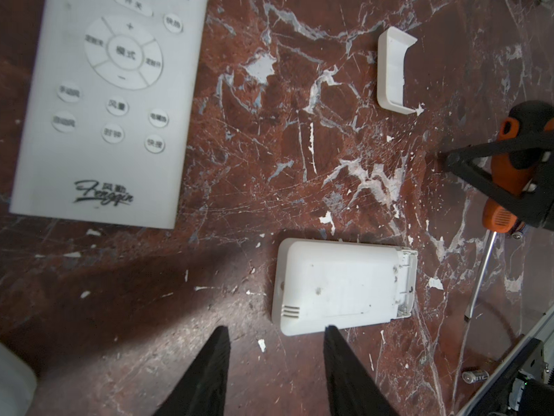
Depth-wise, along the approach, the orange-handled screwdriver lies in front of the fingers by 11.2 cm.
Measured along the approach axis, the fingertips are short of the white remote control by 5.4 cm.
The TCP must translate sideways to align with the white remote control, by 4.4 cm to the right.
